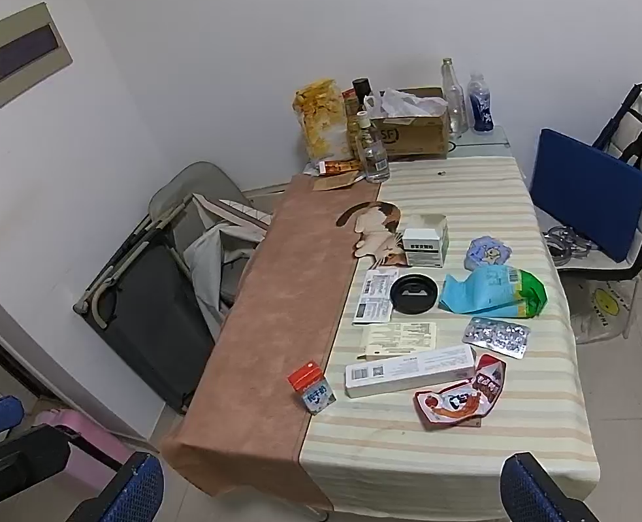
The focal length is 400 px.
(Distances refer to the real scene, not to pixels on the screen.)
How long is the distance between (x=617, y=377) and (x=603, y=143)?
0.844 meters

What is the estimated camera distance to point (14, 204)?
99.9 centimetres

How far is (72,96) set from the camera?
1202mm

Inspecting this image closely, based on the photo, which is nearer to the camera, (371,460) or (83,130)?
(371,460)

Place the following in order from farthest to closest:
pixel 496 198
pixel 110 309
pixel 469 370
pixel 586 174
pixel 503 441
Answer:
pixel 110 309 → pixel 586 174 → pixel 496 198 → pixel 469 370 → pixel 503 441

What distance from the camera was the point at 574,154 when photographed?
109.0cm

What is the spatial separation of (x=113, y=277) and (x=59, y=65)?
84.3 centimetres

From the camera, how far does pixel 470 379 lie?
0.578m

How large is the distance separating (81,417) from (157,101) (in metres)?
1.247

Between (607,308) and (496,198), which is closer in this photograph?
(496,198)

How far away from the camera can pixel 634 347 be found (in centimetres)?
120.6

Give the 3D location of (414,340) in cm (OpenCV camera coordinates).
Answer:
(16.2, 13.5, 67.7)

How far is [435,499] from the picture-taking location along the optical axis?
1.839 feet

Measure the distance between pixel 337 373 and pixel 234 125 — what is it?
1.169 meters

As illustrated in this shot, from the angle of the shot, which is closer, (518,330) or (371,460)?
(371,460)

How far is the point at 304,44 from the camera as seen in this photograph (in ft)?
4.027

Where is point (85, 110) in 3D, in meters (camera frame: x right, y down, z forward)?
(-0.870, -0.612, 1.262)

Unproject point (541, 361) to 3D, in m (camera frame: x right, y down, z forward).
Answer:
(0.359, 0.149, 0.569)

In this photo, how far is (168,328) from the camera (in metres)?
1.442

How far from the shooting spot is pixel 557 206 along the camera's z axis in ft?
3.970

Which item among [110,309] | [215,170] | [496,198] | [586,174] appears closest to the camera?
[496,198]

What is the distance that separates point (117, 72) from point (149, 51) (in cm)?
18.0

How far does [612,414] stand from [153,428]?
178.9 cm
